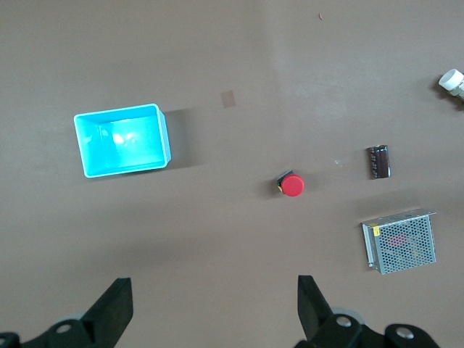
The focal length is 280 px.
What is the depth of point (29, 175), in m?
0.548
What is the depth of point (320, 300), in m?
0.122
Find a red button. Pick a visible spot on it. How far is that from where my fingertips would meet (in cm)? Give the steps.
Where the fingertips would meet: pixel (216, 283), depth ~ 16.4 cm
Red button: pixel (292, 185), depth ~ 48.2 cm
Forward = object depth - fingertip depth = 48.2 - 16.4 = 31.8 cm
Right of the fingertips ~ 11.0 cm
Down from the fingertips ~ -4.8 cm
Straight-line distance = sqrt(forward**2 + right**2 + down**2) = sqrt(31.8**2 + 11.0**2 + (-4.8)**2) = 34.0 cm
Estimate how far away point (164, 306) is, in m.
0.580
